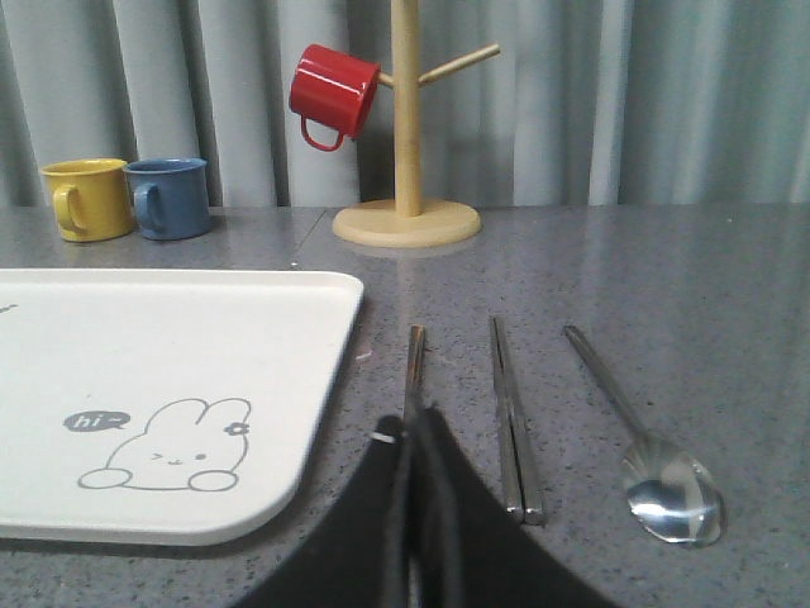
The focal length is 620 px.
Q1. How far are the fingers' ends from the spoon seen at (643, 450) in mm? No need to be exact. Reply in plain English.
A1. Around 197 mm to the spoon seen at (643, 450).

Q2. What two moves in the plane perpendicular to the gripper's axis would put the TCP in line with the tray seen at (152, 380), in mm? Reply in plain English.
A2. To line the gripper up with the tray seen at (152, 380) in its own frame, it should move 141 mm left and 97 mm down.

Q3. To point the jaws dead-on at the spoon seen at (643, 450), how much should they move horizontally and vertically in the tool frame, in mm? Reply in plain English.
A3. To line the gripper up with the spoon seen at (643, 450) in its own frame, it should move 104 mm right and 94 mm down.

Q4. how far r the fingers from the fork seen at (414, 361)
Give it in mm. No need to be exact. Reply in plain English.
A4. 242 mm in a straight line.

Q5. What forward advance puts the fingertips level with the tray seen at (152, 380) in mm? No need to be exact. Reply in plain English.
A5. Estimated 206 mm.

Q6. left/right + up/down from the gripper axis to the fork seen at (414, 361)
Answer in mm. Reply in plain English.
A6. In gripper coordinates, pointing the fingers straight at the fork seen at (414, 361) calls for a shift of 3 mm right and 94 mm down.

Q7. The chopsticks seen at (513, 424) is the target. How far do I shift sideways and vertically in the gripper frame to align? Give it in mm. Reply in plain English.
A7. It's 49 mm right and 94 mm down in the gripper's frame.

